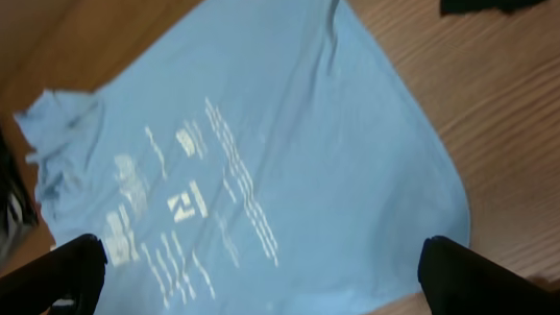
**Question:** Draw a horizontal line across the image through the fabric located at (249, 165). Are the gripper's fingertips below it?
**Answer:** Yes.

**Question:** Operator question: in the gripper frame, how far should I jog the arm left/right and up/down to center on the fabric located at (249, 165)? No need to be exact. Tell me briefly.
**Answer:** Go 1 in to the left and 7 in down.

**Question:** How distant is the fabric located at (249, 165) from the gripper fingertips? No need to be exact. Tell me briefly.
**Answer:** 15 in in a straight line.

